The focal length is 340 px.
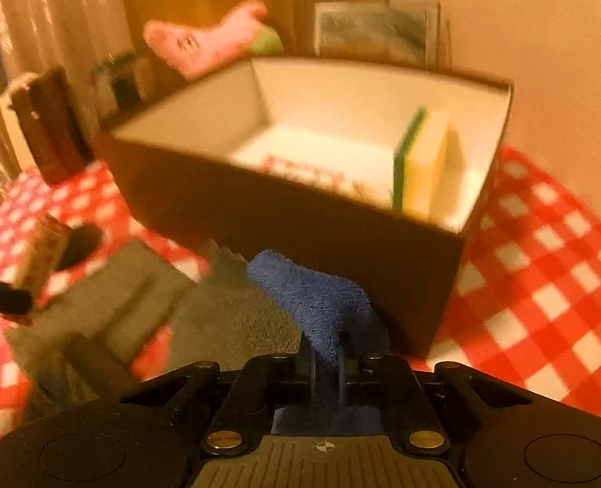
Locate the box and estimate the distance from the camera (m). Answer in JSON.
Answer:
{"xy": [303, 234], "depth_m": 0.188}

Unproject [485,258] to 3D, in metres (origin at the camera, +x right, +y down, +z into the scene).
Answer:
(0.155, 0.011, 0.261)

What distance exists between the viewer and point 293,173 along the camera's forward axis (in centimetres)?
37.9

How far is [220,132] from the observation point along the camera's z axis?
1.405 feet

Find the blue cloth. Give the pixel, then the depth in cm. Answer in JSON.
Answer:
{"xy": [320, 302], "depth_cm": 12.3}

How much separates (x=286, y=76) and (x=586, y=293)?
0.41 meters

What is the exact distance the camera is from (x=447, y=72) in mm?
290

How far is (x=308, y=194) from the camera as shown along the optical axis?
16.4cm

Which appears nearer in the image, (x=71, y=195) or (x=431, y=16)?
(x=431, y=16)

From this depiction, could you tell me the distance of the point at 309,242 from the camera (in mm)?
190

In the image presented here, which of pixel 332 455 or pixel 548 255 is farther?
pixel 548 255

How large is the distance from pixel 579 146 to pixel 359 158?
0.866 ft

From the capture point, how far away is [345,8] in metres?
0.45

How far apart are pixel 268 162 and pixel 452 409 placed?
37.1cm

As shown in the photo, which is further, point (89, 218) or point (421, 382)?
point (89, 218)

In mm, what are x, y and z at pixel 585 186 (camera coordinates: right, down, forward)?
(317, -70, 286)

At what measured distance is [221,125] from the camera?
0.42 meters

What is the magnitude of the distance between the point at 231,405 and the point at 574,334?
0.26 m

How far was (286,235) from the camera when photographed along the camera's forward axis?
7.84 inches

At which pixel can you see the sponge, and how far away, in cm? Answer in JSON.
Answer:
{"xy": [423, 165], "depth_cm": 25.4}
